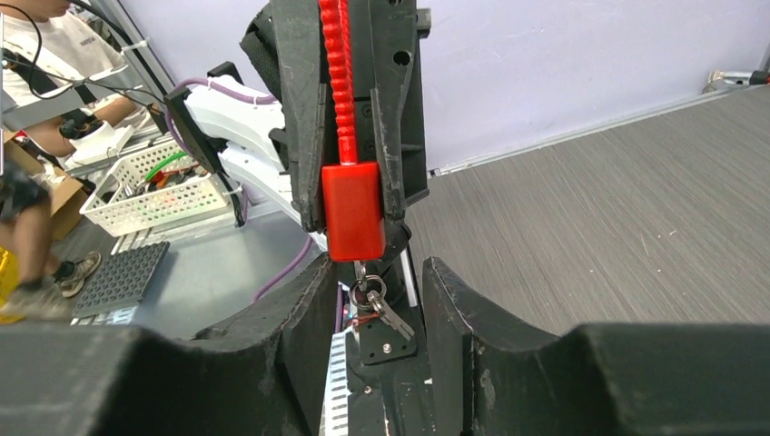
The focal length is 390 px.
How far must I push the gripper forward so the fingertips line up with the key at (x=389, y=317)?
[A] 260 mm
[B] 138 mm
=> B
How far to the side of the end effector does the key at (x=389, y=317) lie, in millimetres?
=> right by 5 mm
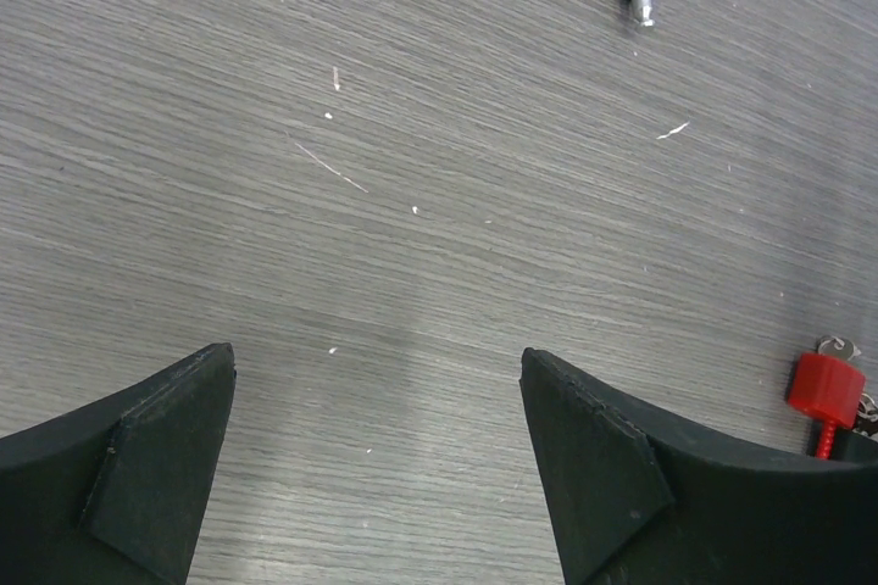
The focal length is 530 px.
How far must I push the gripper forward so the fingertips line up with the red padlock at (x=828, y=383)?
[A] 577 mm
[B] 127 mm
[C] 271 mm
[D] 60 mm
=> D
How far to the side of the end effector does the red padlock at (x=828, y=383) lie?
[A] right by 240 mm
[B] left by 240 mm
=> A
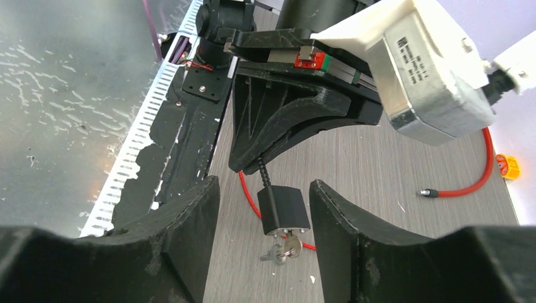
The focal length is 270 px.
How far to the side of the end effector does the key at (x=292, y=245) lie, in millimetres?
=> right by 19 mm
